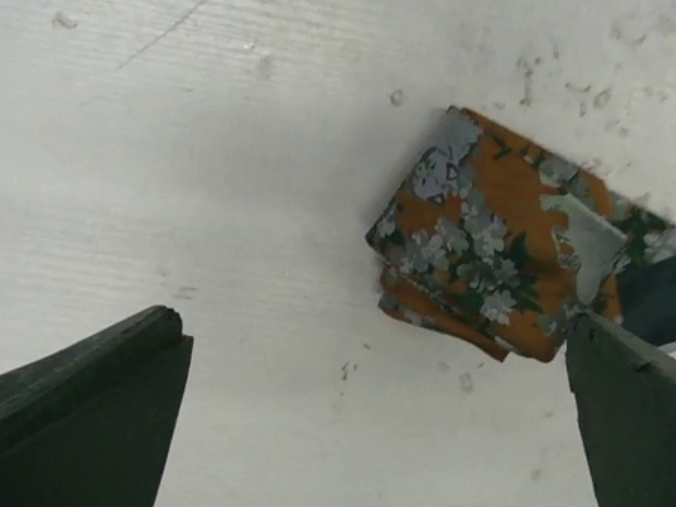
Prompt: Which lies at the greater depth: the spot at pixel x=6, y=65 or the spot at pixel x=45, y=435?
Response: Farther: the spot at pixel x=6, y=65

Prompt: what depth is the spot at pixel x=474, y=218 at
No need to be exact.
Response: Around 25 cm.

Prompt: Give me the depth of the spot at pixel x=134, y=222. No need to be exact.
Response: The camera is 28 cm from the spot at pixel x=134, y=222.

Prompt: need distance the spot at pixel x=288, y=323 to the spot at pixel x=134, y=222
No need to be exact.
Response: I'd say 8 cm.

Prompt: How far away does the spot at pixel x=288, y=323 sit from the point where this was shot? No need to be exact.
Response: About 30 cm.

